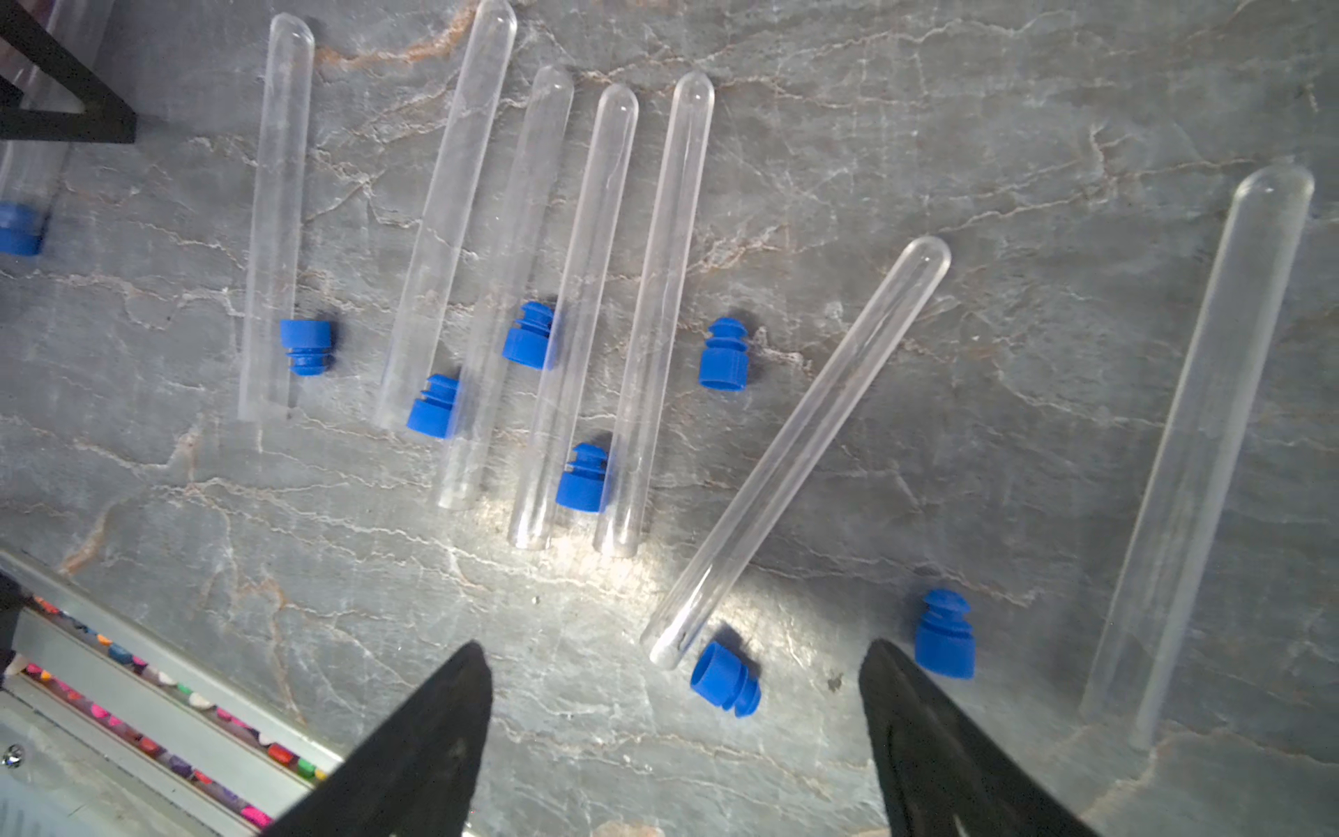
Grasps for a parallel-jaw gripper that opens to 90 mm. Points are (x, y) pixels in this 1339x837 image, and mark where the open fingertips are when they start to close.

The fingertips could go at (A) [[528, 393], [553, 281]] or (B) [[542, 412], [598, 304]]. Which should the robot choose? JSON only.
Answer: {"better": "A", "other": "slips"}

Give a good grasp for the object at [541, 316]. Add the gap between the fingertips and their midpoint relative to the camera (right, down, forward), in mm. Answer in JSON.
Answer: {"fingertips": [[510, 390], [563, 282]], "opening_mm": 42, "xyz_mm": [-50, -24, 172]}

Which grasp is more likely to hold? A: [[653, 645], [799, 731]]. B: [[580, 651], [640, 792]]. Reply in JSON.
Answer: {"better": "A", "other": "misses"}

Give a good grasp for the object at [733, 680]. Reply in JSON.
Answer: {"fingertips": [[704, 719], [757, 625]]}

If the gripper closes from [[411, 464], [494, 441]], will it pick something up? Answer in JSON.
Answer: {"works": false, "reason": "slips"}

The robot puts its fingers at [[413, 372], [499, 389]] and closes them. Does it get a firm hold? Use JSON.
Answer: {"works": false, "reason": "slips"}

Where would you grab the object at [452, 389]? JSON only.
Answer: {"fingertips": [[407, 390], [489, 424]]}

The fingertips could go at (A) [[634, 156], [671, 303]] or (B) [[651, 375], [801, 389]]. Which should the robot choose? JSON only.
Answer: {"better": "B", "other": "misses"}

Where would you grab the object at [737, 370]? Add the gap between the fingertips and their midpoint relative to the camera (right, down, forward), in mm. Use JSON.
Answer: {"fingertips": [[673, 349], [783, 363]], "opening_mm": 37, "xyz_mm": [18, -16, 158]}

